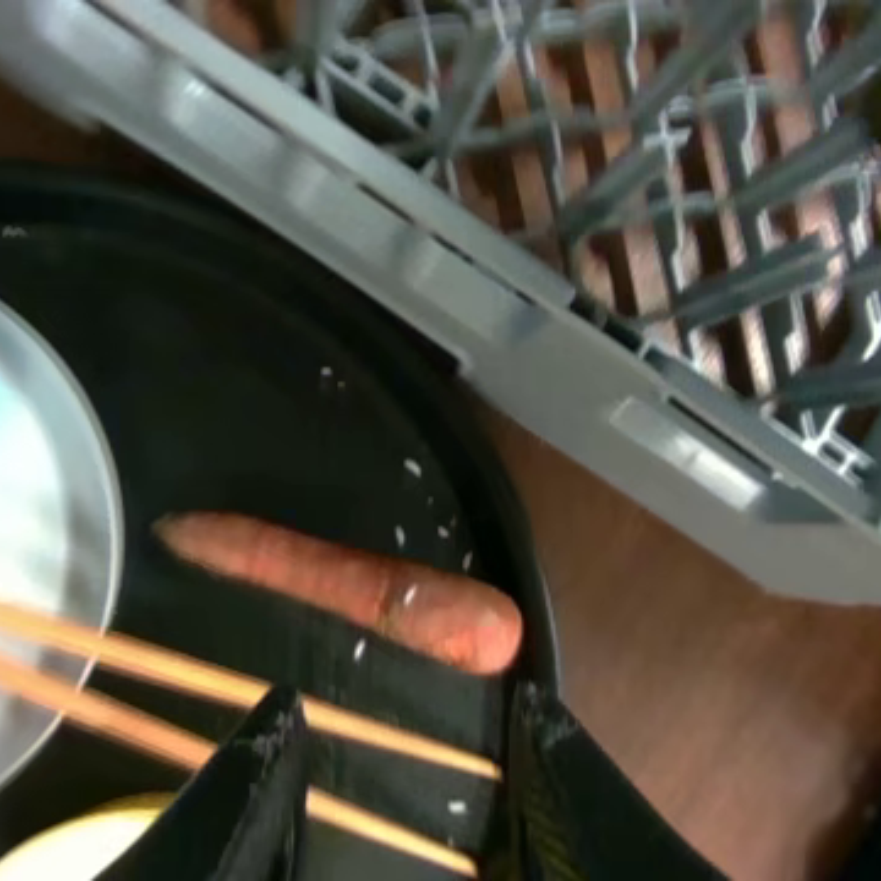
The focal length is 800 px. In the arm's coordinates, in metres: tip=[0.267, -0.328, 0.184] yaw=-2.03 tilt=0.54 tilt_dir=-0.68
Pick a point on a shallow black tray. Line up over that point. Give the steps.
Shallow black tray: at (194, 319)
Spot straight below the gripper: (347, 582)
Offset right in the picture ~ -0.053 m
Offset up in the picture ~ 0.089 m
Picture right, in the arm's axes = (cos(yaw), sin(yaw)) = (cos(-2.03), sin(-2.03)) = (-0.443, -0.896)
Picture up, in the arm's axes = (-sin(yaw), cos(yaw)) = (0.896, -0.443)
Move = offset right * picture right + offset up * picture up = -0.053 * (-0.443, -0.896) + 0.089 * (0.896, -0.443) = (0.103, 0.008) m
New position = tip + move = (0.267, -0.328) + (0.103, 0.008) = (0.370, -0.320) m
Distance to move = sqrt(0.103**2 + 0.008**2) = 0.103 m
Lined up already (within 0.02 m)? 0.103 >= 0.02, so no
